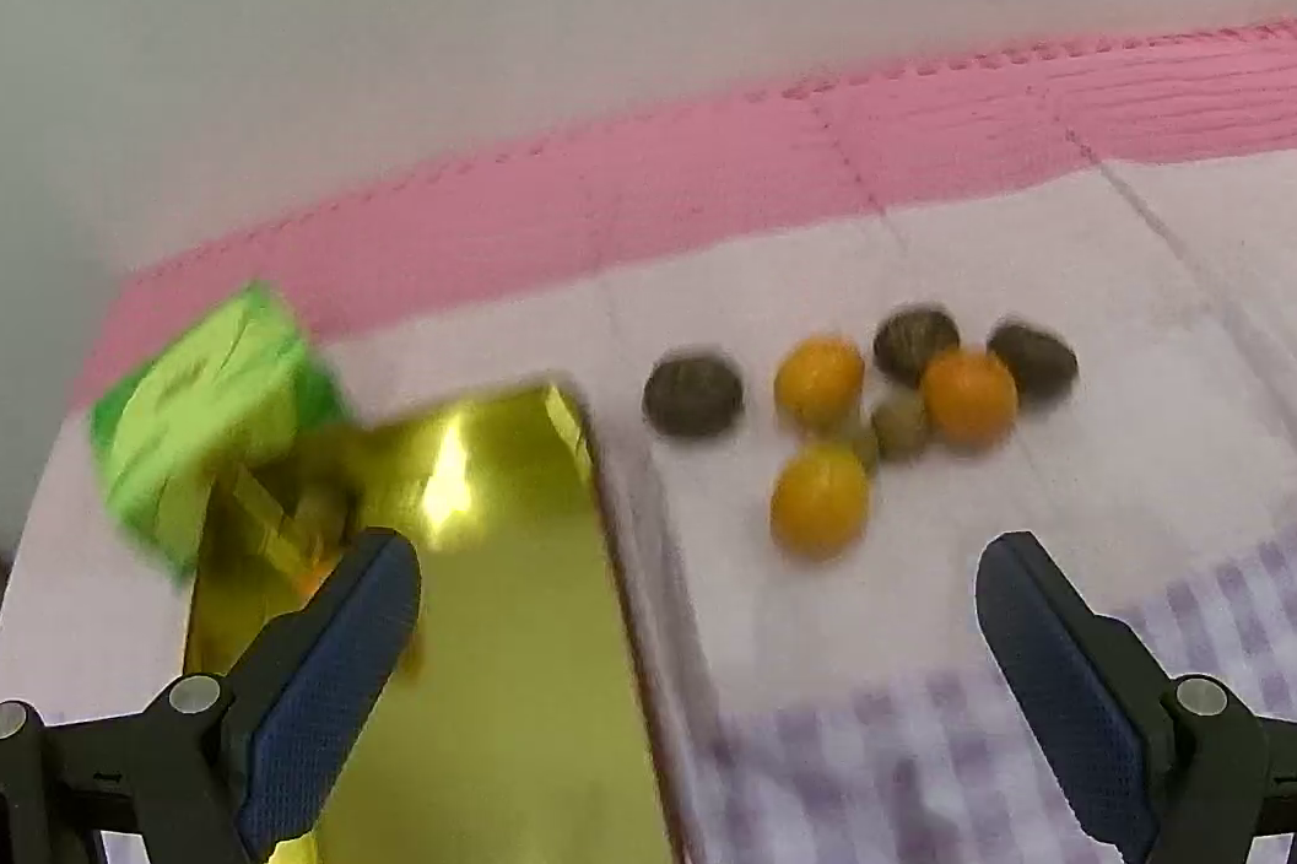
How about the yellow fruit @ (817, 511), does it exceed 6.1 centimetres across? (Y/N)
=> N
